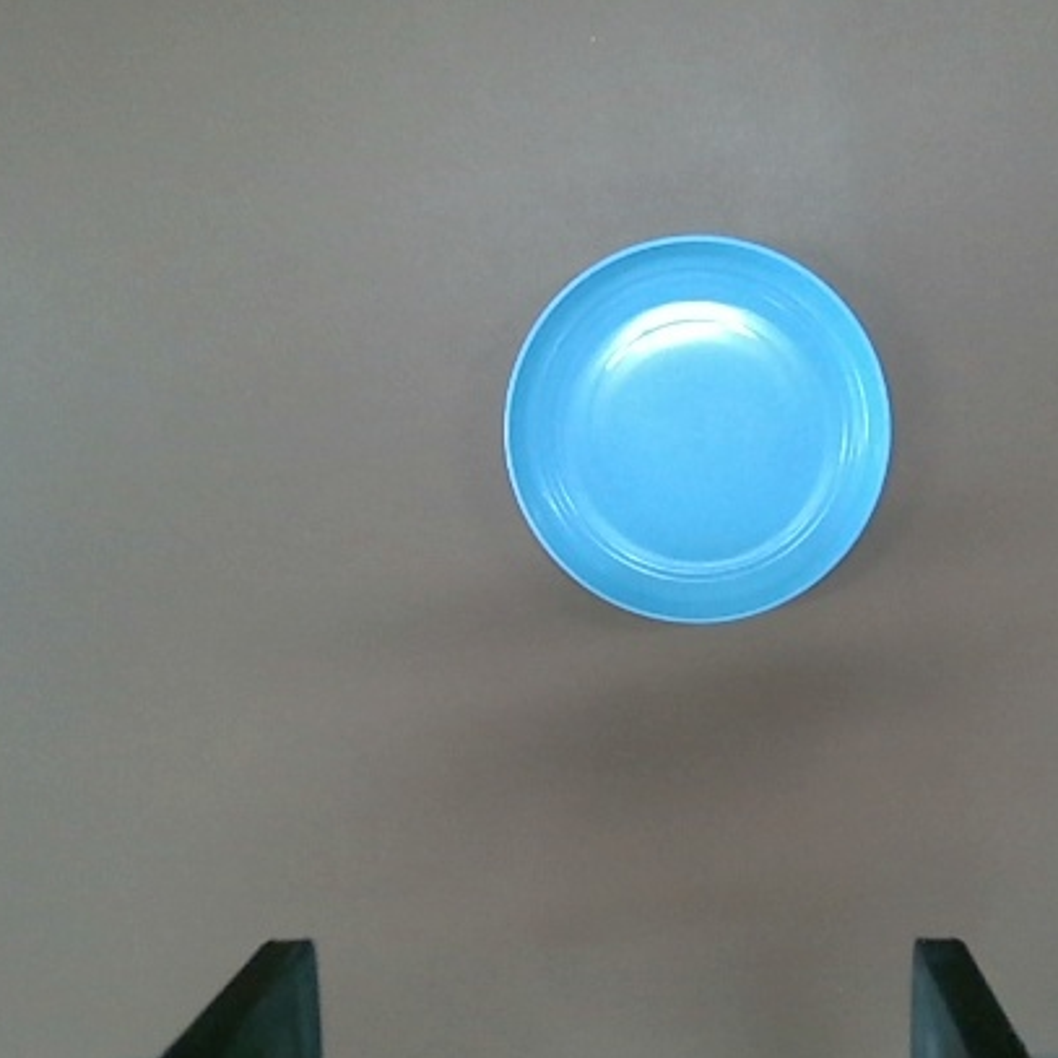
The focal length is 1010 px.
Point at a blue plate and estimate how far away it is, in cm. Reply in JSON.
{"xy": [700, 425], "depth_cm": 53.4}
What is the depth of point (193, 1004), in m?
0.617
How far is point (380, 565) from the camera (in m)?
0.557
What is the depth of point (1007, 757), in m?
0.580
